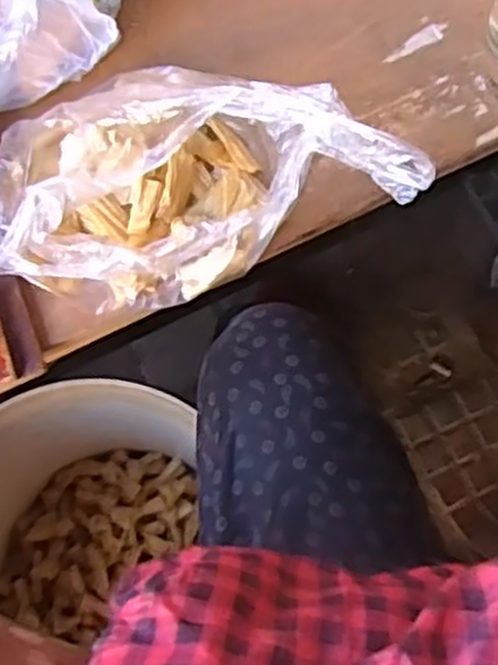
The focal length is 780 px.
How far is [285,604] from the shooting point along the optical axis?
0.311 meters

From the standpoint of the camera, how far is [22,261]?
0.499 meters

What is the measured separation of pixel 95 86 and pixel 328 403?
313 mm

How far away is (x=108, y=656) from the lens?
0.278m

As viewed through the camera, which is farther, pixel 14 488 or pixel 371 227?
pixel 371 227

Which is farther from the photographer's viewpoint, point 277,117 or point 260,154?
point 260,154

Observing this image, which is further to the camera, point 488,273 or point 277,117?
point 488,273

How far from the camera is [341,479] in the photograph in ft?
1.560

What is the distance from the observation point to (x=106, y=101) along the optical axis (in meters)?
0.522

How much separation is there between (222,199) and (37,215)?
0.442ft

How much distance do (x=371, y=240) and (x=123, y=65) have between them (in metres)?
0.506

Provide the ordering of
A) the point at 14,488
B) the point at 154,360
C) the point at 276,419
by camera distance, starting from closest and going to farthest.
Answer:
1. the point at 276,419
2. the point at 14,488
3. the point at 154,360

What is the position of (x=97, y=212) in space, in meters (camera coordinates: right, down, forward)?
(-0.106, -0.085, 0.542)

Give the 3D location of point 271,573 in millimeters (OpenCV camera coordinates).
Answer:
(8, 92, 322)

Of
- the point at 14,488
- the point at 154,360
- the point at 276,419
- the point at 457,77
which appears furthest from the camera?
the point at 154,360

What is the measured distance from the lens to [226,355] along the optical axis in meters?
0.517

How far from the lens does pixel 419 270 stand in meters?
1.040

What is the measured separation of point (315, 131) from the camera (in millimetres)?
485

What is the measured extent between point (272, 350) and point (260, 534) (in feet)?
0.355

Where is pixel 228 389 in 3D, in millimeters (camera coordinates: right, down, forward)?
(-13, 34, 504)

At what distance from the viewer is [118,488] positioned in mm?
878

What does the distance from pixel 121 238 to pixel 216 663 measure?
34.1 cm

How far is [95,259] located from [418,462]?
0.606 meters
